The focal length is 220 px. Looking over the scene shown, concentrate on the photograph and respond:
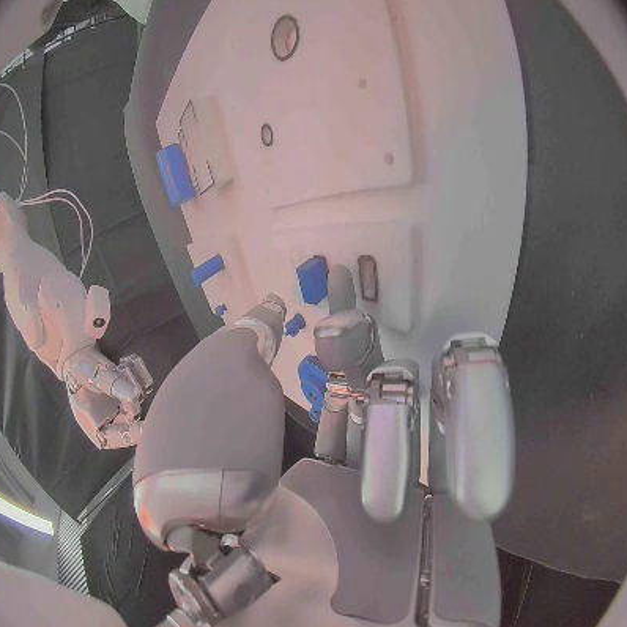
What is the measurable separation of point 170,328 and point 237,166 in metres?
1.151

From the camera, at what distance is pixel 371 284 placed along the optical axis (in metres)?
0.125

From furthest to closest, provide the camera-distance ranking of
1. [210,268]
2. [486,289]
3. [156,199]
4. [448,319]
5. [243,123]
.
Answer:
[156,199] > [210,268] > [243,123] > [448,319] > [486,289]

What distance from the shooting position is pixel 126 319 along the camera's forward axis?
2.675 ft

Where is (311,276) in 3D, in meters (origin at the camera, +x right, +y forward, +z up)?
(-0.001, 0.133, 0.018)

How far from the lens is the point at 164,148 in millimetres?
193

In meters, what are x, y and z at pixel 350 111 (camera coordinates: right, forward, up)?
(0.018, 0.087, 0.078)

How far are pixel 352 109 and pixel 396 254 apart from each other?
6.2 cm

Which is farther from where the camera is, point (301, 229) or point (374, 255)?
point (301, 229)

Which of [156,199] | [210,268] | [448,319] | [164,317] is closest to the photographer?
[448,319]

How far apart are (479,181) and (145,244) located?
3.895ft

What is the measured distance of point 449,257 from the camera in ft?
0.304

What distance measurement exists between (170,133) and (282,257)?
0.226m

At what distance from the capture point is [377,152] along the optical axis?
89mm

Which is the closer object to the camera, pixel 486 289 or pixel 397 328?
pixel 486 289

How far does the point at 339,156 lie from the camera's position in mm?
102

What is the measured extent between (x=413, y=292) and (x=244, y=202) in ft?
0.494

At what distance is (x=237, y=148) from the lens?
6.00 inches

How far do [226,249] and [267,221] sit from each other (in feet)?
0.247

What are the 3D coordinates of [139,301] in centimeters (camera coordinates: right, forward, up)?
(-85.5, 85.9, 6.8)

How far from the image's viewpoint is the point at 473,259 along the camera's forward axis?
85 millimetres

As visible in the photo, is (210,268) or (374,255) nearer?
(374,255)

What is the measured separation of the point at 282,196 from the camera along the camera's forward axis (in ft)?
0.458
